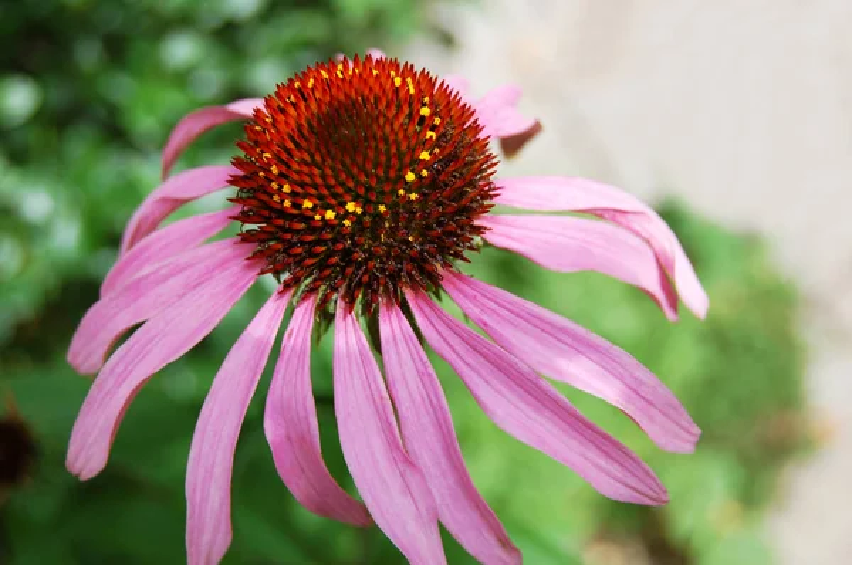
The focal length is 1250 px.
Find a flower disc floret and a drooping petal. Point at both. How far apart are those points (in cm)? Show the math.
Flower disc floret: at (362, 179), depth ~ 17.1 cm
Drooping petal: at (534, 408), depth ~ 15.2 cm
Difference in the image plane ~ 3.6 cm
Depth difference = 17.1 - 15.2 = 1.9 cm
Total distance = sqrt(difference in the image plane**2 + depth difference**2) = sqrt(3.6**2 + 1.9**2) = 4.1 cm
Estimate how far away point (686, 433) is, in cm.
15.2
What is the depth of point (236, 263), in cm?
17.4
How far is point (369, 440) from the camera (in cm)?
15.0
